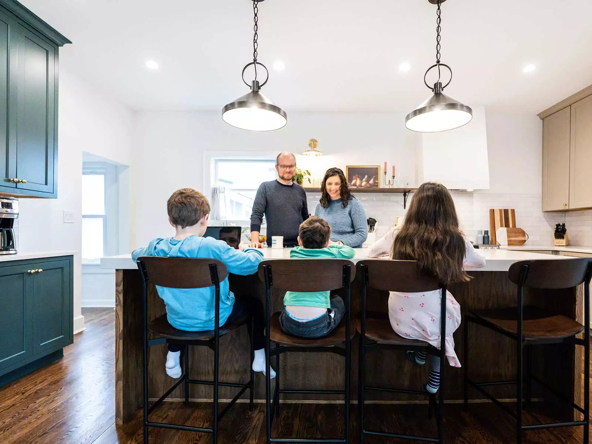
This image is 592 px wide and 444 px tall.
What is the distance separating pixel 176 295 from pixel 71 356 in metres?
1.97

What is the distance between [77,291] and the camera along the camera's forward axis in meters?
3.54

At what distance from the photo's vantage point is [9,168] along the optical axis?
2.51m

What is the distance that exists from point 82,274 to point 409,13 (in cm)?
468

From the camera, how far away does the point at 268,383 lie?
54.4 inches

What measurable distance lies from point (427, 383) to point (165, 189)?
404cm

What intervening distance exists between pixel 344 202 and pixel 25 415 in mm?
2271

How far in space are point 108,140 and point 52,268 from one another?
199cm

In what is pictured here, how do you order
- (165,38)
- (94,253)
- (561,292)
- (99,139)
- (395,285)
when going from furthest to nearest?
(94,253) > (99,139) > (165,38) > (561,292) > (395,285)

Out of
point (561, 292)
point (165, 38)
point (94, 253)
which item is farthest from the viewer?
point (94, 253)

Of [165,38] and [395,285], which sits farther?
[165,38]

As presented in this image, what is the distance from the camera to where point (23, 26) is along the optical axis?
2.59 m

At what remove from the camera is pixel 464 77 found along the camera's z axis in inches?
131

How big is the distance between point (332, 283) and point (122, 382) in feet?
4.07

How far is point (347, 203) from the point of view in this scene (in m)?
2.61

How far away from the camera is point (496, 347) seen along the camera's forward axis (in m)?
1.85

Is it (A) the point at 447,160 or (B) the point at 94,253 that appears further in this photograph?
(B) the point at 94,253

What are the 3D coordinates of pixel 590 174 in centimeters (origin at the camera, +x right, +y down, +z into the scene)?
(316, -51, 346)

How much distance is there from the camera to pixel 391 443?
5.08 ft

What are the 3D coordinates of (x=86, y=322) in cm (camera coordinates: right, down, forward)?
(-222, 107, 382)

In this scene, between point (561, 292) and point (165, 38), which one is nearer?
point (561, 292)

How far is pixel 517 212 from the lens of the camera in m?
4.32

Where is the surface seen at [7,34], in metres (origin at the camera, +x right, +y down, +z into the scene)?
(-1.94, -1.27, 2.46)
